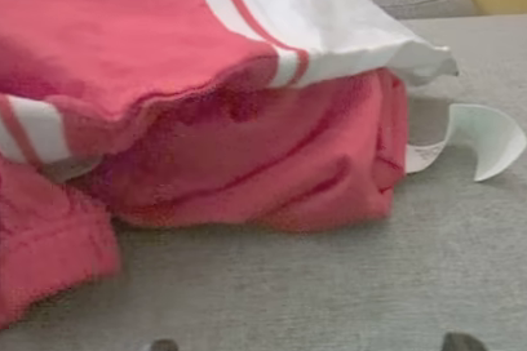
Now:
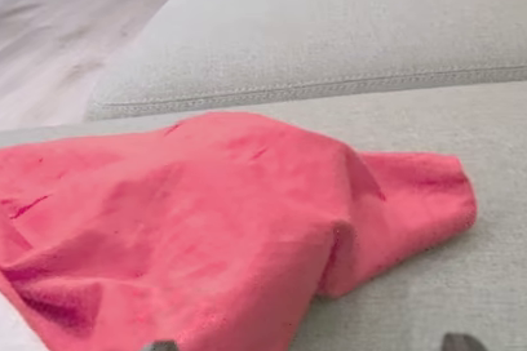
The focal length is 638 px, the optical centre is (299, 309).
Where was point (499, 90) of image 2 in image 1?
hidden
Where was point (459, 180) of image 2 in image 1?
moved
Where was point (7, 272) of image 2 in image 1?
moved
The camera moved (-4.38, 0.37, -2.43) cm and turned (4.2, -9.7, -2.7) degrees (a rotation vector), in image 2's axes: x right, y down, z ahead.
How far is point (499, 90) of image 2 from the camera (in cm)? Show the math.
Same point in image 1: hidden, so can't triangulate
Estimated depth ≈ 40.2 cm
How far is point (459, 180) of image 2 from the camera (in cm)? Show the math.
Same point in image 1: it moved, so can't triangulate
Estimated depth ≈ 25.5 cm
